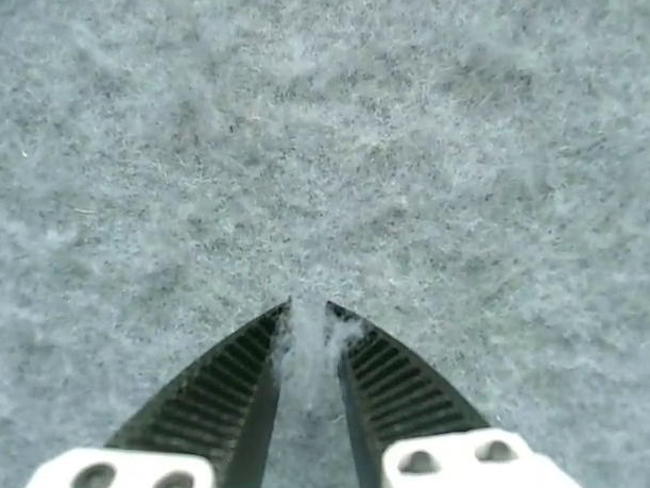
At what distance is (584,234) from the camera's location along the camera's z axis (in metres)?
0.142

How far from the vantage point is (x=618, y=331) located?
0.139 meters

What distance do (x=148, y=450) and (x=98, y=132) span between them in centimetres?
10.3

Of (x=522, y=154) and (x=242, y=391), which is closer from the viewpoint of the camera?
(x=242, y=391)

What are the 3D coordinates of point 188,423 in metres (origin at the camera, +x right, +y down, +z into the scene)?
(-0.025, 0.032, 0.087)

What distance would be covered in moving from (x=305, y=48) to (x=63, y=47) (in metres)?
0.075

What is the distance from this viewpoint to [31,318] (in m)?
0.141

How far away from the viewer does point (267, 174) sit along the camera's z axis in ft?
0.475

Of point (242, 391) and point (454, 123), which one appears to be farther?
point (454, 123)

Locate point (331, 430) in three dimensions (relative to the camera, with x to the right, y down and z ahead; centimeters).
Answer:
(0.2, 5.3, 13.8)

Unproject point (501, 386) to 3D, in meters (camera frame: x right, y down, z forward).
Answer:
(0.051, 0.041, 0.138)

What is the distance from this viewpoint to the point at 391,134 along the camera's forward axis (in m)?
0.145

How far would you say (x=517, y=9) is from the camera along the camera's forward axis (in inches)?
5.84

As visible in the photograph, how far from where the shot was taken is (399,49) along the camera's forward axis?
14.8 cm

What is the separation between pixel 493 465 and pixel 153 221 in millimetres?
112

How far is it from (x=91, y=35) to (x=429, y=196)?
11.5 cm

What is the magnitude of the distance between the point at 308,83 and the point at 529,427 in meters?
0.120

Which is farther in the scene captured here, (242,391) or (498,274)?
(498,274)

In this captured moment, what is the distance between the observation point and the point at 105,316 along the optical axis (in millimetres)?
141

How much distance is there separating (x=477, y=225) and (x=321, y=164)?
1.97 inches

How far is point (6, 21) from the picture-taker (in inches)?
5.90
